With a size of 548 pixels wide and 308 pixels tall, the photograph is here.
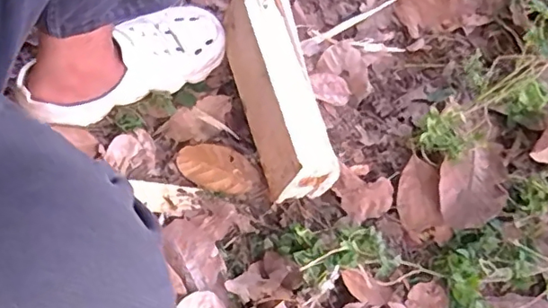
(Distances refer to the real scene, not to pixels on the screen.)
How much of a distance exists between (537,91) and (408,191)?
213 millimetres

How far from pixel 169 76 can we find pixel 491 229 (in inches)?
17.49

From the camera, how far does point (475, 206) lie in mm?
675

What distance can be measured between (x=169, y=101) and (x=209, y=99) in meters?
0.056

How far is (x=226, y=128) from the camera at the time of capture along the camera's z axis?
28.58 inches

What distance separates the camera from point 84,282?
168mm

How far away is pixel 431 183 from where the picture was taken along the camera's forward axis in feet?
2.317

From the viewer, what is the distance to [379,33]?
0.840 m

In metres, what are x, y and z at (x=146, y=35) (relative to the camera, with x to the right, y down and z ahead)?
(-0.164, -0.151, 0.689)

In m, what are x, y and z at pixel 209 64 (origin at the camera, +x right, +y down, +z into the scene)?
(-0.088, -0.120, 0.732)

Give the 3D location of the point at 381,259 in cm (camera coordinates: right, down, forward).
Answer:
(12.2, 12.3, 64.1)

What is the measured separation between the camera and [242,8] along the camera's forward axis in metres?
0.703

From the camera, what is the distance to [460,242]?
0.679 meters

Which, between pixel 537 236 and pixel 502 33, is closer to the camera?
pixel 537 236

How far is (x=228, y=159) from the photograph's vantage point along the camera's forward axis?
2.314 ft

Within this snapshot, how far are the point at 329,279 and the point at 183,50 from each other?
1.107ft

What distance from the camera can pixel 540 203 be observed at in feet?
2.257

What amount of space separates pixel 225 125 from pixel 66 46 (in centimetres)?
23.0

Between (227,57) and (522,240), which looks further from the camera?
(227,57)

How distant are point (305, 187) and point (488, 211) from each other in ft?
0.708
